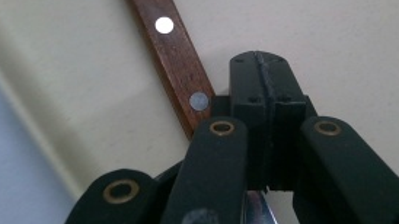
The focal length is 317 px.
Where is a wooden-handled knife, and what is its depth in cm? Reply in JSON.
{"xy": [151, 9], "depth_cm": 9.5}
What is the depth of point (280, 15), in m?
0.129
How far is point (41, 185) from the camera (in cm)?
9.3
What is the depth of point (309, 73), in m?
0.123
